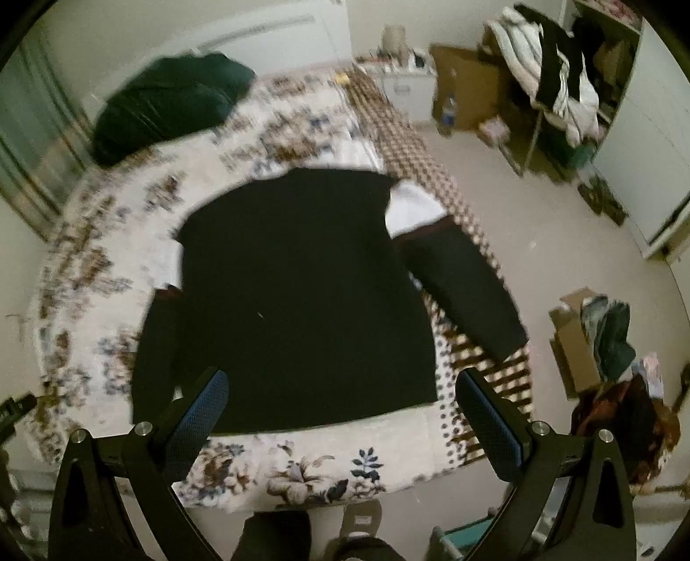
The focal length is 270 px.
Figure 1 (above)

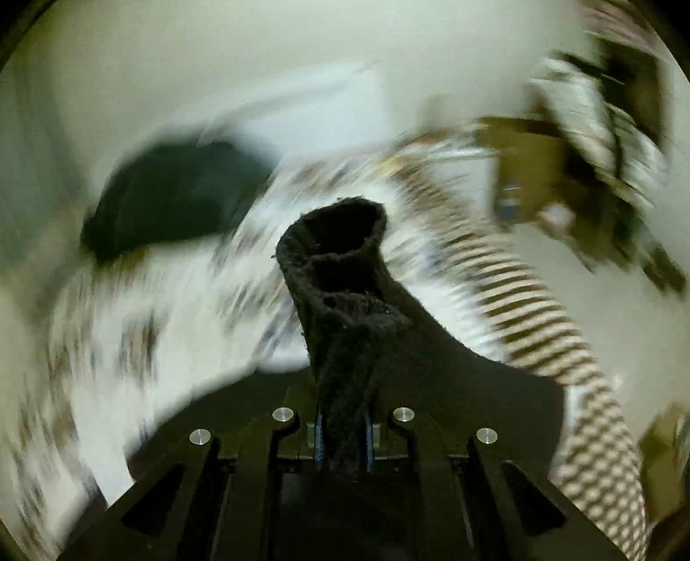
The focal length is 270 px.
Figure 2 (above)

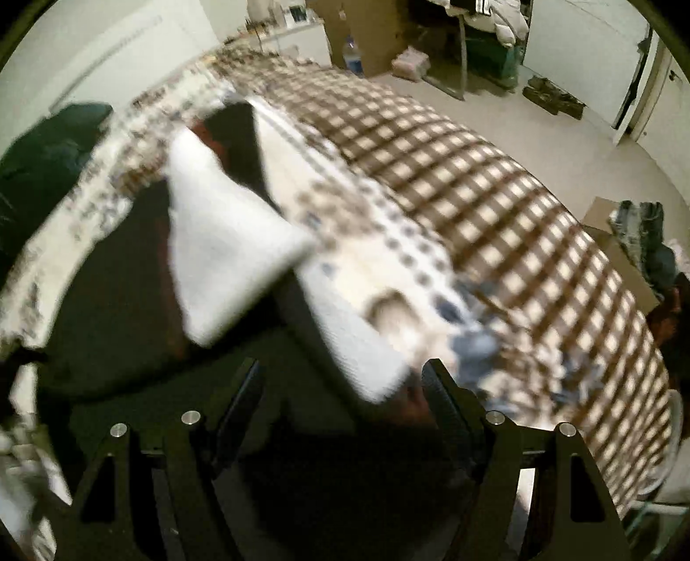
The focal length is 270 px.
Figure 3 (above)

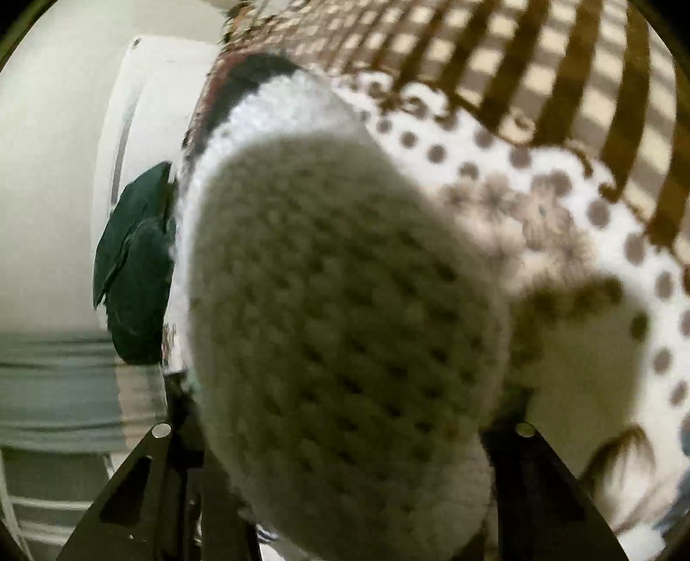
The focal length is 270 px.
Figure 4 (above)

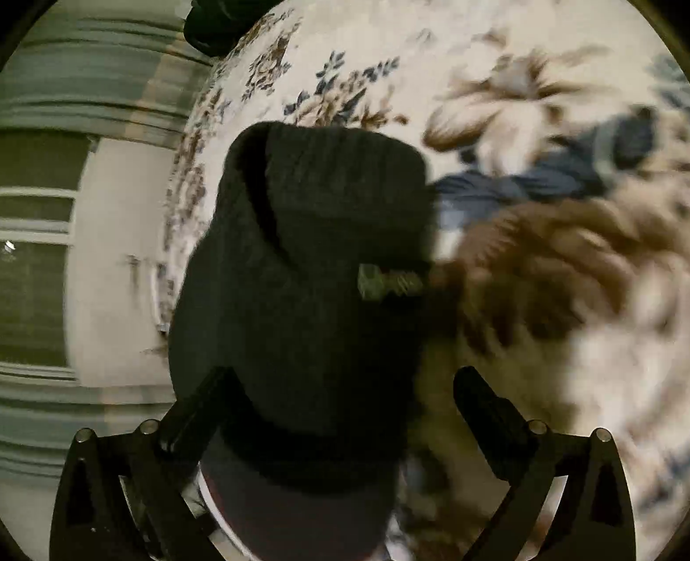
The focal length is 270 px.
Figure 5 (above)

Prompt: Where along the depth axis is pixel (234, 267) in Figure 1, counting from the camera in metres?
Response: About 0.615 m.

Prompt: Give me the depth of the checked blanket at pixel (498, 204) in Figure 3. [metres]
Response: About 0.234 m.

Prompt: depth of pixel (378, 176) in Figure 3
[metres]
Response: About 0.264 m.

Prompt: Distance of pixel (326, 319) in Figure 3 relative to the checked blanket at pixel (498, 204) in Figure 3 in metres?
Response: About 0.201 m.

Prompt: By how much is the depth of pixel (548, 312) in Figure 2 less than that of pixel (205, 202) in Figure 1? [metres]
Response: 0.327 m.

